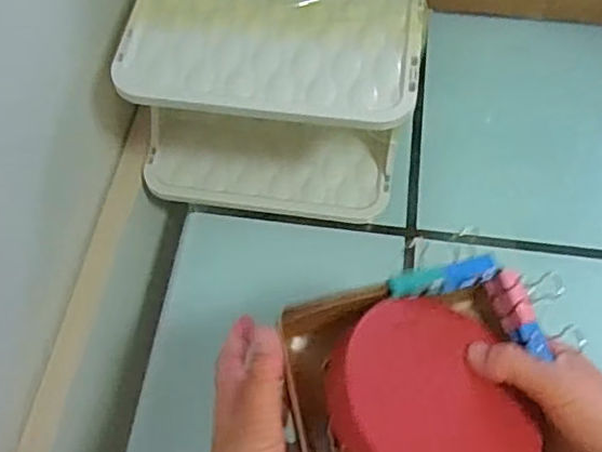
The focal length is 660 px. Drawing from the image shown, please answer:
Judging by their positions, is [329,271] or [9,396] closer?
[9,396]

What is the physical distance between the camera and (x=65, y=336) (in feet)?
1.832

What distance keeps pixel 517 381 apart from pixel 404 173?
1.040 feet

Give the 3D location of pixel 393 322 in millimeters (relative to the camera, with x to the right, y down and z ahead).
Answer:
(50, 52, 357)

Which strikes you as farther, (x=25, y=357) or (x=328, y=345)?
(x=25, y=357)

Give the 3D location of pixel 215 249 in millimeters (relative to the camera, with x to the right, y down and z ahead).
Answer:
(-80, 22, 606)

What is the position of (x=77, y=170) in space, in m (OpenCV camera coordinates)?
(-0.197, -0.049, 0.567)

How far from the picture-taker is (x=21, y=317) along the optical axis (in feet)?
1.689

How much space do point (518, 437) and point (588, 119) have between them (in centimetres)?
44.3

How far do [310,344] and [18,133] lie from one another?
0.287m

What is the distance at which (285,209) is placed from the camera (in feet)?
2.033

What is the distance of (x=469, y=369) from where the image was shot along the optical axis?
360 mm

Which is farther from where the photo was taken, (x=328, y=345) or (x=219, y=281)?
(x=219, y=281)

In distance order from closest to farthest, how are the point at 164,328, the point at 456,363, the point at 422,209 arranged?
the point at 456,363
the point at 164,328
the point at 422,209

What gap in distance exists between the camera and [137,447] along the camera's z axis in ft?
1.721

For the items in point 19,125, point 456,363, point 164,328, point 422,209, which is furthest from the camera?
point 422,209

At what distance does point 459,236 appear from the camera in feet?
2.042

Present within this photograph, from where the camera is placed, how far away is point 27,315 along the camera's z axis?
1.713 feet

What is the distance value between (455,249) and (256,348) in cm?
33.1

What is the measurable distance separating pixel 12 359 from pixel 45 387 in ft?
0.141

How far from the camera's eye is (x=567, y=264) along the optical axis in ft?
2.025

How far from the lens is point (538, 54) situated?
728 millimetres

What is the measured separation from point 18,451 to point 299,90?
365 mm
